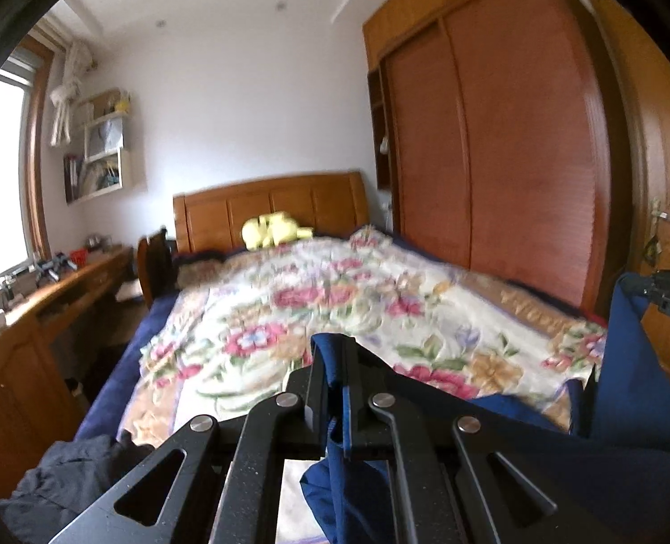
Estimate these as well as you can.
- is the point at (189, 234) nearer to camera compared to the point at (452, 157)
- no
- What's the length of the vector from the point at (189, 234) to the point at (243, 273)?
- 0.65 m
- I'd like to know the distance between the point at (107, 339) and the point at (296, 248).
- 1.20 m
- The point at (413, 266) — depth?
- 1.19 m
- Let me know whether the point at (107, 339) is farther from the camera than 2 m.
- no
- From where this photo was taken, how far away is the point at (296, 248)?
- 1.68 m
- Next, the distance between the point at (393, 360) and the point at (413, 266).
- 0.63 m
